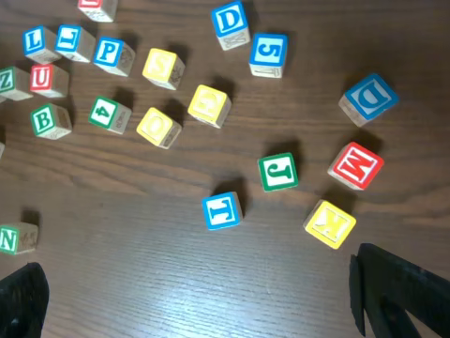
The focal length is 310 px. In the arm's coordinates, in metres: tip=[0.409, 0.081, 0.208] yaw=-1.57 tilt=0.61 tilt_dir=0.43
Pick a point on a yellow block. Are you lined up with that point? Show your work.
Yellow block: at (160, 61)
Where the gripper would land if lowered vertically: (251, 229)
Offset right in the picture: about -0.084 m
Offset up in the picture: about 0.167 m
Picture right, in the arm's axes = (cos(yaw), sin(yaw)) = (cos(-1.57), sin(-1.57)) = (0.001, -1.000)
Picture up, in the arm's axes = (-sin(yaw), cos(yaw)) = (1.000, 0.001)
Move = offset right * picture right + offset up * picture up = -0.084 * (0.001, -1.000) + 0.167 * (1.000, 0.001) = (0.167, 0.084) m
Target = tip + move = (0.409, 0.081) + (0.167, 0.084) = (0.576, 0.165) m
Length of the move = sqrt(0.167^2 + 0.084^2) = 0.187 m
Lined up (within 0.02 m)? 0.187 >= 0.02, so no
